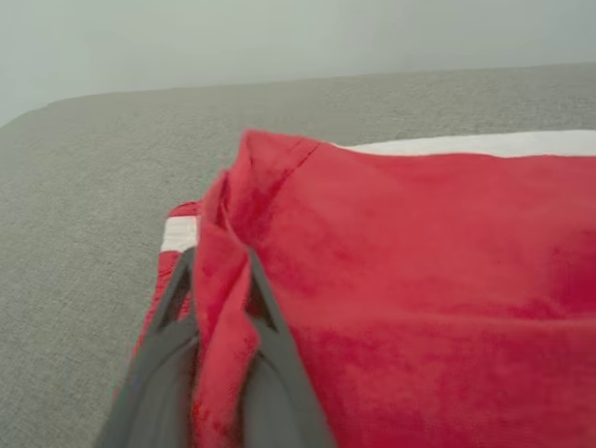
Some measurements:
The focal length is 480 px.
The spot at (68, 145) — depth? 481 millimetres.
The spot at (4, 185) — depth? 445 millimetres.
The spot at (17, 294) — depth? 286 millimetres.
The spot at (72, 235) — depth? 322 millimetres.
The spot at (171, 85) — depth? 650 millimetres.
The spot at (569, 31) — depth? 443 millimetres.
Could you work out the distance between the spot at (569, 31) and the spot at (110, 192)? 412 millimetres.
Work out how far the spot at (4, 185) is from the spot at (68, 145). 77 millimetres.
